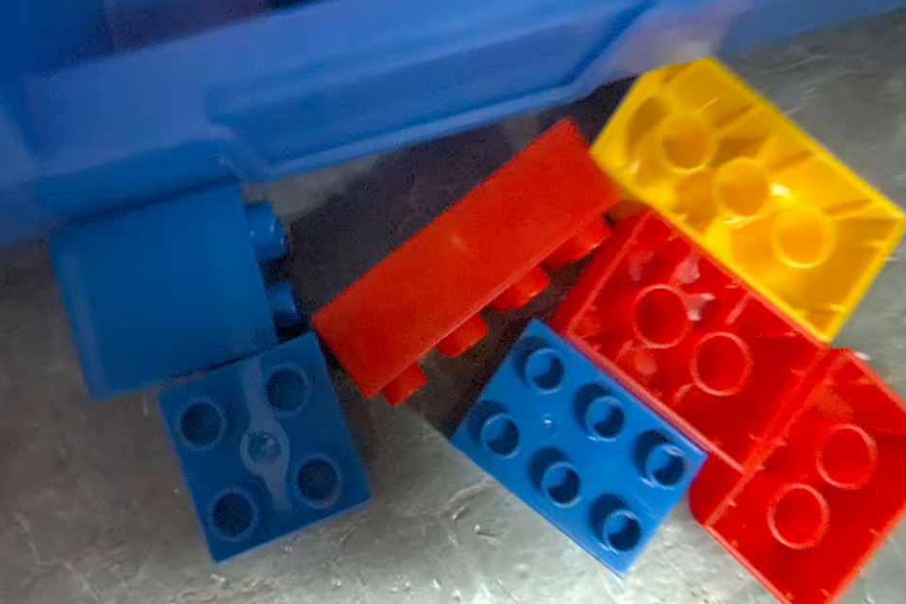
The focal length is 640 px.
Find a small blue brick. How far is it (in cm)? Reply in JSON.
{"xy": [568, 440], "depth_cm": 14.1}
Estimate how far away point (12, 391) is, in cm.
15.6
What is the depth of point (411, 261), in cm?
12.8
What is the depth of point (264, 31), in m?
0.103
